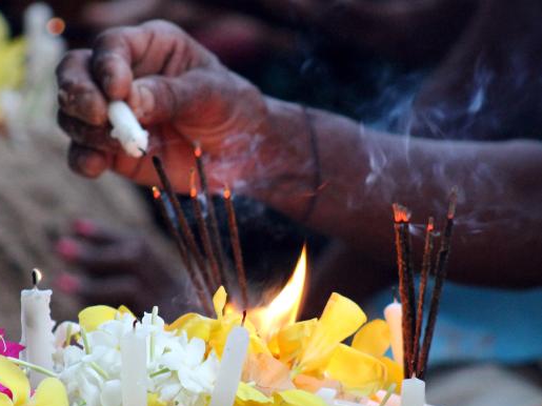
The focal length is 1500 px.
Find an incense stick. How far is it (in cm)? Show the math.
Location: (438, 287)
Endpoints: (421, 378), (455, 193)
Apparent size = √((455 - 421)² + (378 - 193)²) = 188 px
True size ≈ 10.9 cm
Depth = focal length × true size / apparent size = 1500 × 10.9 / 188 = 87.0 cm
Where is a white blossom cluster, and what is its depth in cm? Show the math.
Location: (104, 371)
Endpoints: (60, 376), (218, 367)
Apparent size = √((218 - 60)² + (376 - 367)²) = 158 px
True size ≈ 8.7 cm
Depth = focal length × true size / apparent size = 1500 × 8.7 / 158 = 82.6 cm
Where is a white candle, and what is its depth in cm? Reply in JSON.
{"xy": [135, 404], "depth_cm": 78.7}
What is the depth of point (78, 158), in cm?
115.2
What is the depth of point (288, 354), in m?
0.891
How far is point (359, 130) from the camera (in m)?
1.254
